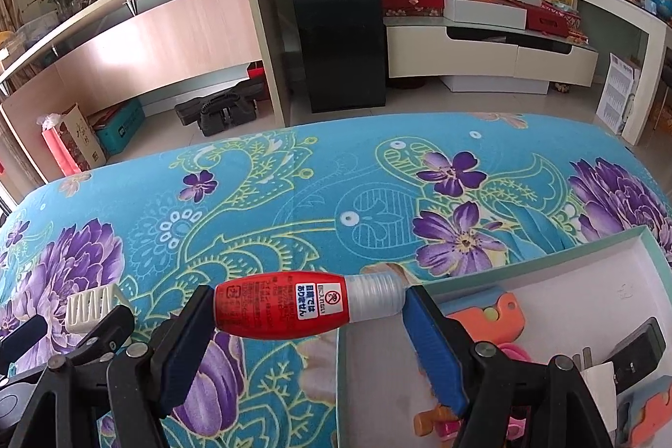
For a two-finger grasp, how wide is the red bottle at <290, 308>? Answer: About 2.5 centimetres.
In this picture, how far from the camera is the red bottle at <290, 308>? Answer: 10.6 centimetres, roughly.
